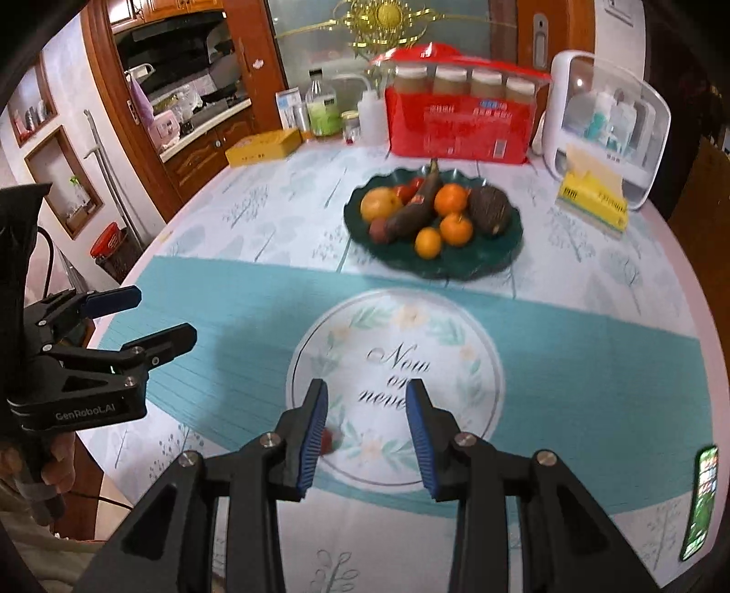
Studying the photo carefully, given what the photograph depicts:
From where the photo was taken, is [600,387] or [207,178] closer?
[600,387]

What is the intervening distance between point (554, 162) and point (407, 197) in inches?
13.45

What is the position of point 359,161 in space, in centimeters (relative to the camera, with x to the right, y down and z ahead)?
(-1.3, -30.7, 50.3)

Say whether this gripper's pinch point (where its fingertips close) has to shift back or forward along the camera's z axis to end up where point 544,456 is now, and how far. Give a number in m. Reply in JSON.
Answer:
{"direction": "back", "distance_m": 0.065}

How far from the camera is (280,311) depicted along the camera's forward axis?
309 millimetres

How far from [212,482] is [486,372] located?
0.783 ft

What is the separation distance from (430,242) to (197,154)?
5.081 ft

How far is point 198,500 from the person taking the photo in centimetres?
5.3

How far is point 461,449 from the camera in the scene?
7.3 centimetres

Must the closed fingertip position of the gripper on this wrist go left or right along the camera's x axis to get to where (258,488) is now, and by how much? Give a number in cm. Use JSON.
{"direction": "left", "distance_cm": 2.9}

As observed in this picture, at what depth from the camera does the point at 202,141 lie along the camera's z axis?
1150 mm

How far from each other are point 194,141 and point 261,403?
5.181ft

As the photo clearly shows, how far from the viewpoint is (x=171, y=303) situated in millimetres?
344

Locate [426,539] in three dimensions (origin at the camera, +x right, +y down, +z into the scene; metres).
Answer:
(0.048, 0.180, 0.165)

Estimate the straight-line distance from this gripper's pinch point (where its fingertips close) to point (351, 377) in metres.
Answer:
0.129

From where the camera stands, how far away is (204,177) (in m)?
1.261

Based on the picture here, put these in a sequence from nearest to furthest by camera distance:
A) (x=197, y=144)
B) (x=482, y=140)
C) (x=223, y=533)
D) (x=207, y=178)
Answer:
1. (x=223, y=533)
2. (x=482, y=140)
3. (x=197, y=144)
4. (x=207, y=178)

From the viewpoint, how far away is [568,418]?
0.653 ft

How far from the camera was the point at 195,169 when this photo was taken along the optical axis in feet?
3.847

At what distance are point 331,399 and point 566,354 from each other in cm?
24.5

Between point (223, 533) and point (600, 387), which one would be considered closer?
point (223, 533)

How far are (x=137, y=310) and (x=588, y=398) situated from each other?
62.9 centimetres

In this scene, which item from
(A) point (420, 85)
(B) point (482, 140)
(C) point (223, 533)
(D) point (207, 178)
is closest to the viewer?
(C) point (223, 533)

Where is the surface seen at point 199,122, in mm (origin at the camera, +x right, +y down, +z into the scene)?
(-970, -1114, 1121)

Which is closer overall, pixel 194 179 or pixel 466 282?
pixel 466 282

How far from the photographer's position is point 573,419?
197mm

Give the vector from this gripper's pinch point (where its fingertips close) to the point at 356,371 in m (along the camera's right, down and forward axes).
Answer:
(-0.010, 0.018, 0.129)
